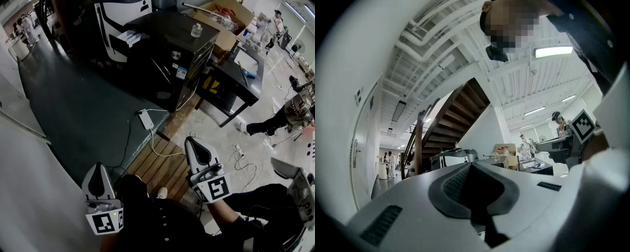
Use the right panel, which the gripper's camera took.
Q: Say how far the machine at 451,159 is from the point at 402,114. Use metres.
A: 2.552 metres
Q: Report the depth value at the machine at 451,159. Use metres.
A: 1.152 metres
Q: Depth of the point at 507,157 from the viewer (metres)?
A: 1.112 metres
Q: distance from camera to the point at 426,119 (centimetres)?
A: 179.4 centimetres
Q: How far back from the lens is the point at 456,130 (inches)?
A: 93.6 inches
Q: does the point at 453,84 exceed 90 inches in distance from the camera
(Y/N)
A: N
